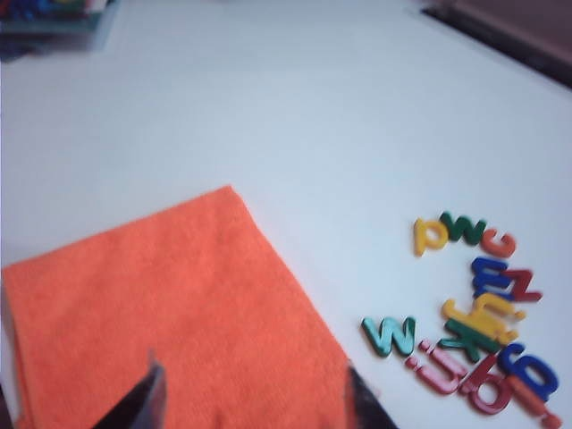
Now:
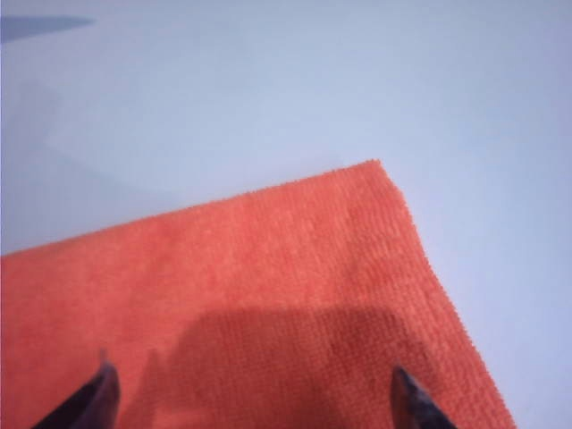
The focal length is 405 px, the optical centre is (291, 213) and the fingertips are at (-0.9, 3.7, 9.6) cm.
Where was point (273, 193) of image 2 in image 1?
[172, 210]
